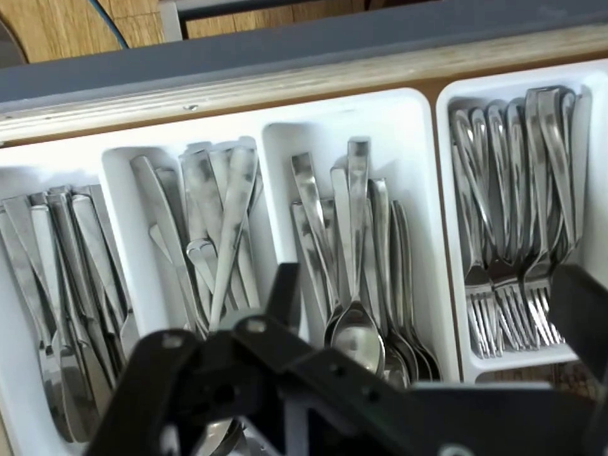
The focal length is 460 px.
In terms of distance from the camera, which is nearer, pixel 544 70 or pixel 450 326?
pixel 544 70

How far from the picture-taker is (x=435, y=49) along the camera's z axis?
0.262 metres

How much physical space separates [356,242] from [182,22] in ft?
0.649

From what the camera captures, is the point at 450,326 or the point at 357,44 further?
the point at 450,326

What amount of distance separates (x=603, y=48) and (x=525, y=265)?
0.166 meters

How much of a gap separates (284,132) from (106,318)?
216 millimetres

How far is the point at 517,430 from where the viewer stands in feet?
0.268

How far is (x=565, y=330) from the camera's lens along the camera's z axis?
14.4cm

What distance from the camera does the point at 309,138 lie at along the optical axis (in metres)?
0.372

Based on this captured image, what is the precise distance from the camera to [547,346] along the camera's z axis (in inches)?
14.20

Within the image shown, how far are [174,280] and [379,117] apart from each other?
0.707 ft

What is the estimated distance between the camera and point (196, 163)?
1.248 feet

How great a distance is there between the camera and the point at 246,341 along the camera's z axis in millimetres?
110

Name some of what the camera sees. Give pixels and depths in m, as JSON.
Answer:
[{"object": "forks", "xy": [506, 304], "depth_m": 0.367}, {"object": "uppermost spoon", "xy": [358, 335], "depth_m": 0.369}]

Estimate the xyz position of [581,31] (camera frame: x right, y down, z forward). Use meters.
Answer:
(0.162, -0.115, 0.262)

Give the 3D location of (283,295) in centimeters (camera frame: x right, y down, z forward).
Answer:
(-0.6, 1.9, 13.3)

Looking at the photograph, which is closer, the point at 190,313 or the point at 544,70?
the point at 544,70

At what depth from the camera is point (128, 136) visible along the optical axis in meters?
0.353
